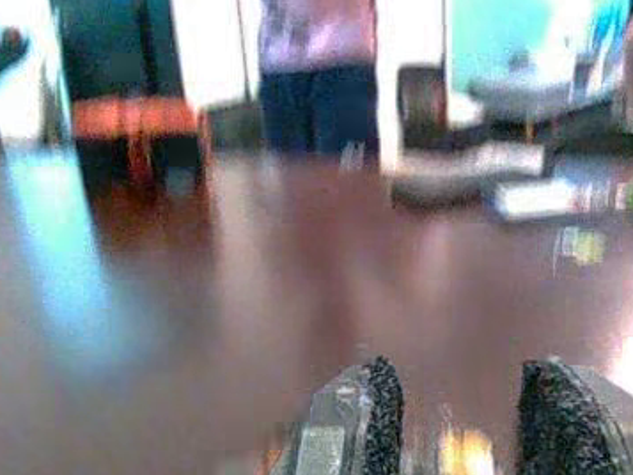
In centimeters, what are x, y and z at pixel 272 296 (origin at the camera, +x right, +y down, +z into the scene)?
(-2.7, 3.7, 44.6)

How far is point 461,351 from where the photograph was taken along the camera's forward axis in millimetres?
355

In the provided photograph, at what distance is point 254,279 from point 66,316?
114 millimetres

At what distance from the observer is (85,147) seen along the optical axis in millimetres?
817

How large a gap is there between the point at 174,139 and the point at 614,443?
76.8cm

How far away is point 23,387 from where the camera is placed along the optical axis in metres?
0.36

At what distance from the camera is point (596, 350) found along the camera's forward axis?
0.34m

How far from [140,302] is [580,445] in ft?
1.31

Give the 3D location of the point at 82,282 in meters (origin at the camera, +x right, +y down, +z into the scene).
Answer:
(-0.154, 0.032, 0.498)

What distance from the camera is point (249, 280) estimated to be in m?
0.47

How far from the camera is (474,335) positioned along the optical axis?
37.2 cm

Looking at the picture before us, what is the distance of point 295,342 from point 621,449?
1.014 ft

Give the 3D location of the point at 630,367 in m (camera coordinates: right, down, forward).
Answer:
(0.147, 0.061, 0.323)

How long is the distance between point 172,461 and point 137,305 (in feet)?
0.57

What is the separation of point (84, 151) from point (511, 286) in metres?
0.54

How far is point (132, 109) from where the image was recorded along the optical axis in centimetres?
82.2

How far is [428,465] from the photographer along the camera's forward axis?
0.27 m

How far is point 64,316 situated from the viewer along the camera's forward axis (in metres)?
0.44
